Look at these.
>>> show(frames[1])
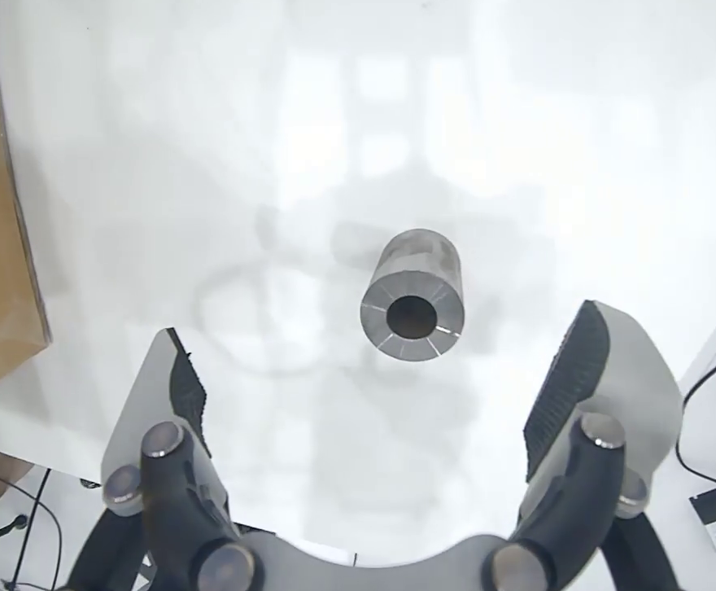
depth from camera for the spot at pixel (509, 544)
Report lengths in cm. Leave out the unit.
5.9
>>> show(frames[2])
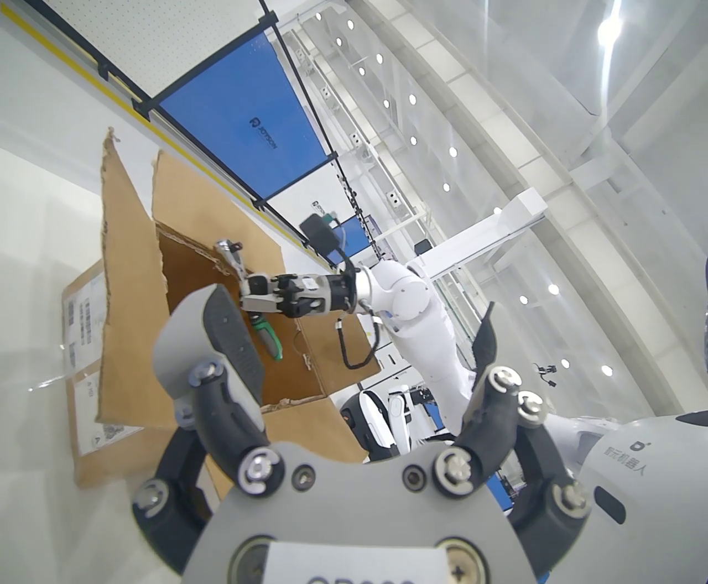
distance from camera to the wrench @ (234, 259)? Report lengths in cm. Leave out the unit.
37.6
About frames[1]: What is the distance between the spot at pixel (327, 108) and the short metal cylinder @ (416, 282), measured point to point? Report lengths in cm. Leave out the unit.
8.5
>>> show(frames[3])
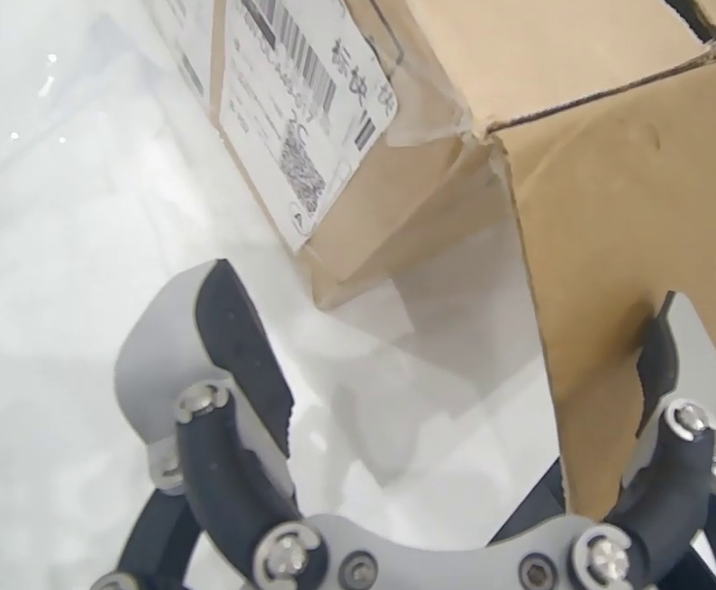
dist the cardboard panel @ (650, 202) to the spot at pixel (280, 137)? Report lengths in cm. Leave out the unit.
13.0
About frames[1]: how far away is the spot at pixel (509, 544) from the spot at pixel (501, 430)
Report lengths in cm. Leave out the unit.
17.8
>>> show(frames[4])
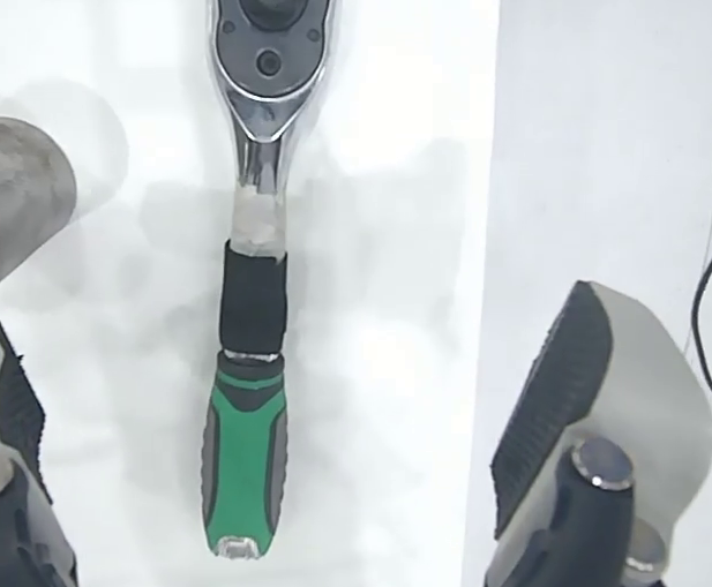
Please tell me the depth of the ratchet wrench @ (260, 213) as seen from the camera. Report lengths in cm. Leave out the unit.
15.6
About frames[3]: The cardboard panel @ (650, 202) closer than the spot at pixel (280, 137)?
yes
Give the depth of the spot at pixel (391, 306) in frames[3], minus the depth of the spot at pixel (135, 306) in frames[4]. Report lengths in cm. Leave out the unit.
6.1
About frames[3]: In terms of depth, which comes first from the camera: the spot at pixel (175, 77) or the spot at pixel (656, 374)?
spot at pixel (656, 374)
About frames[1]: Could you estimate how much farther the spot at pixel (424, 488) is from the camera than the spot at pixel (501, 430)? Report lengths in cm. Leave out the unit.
3.5
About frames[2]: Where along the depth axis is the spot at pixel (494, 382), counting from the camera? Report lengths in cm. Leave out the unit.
8.0
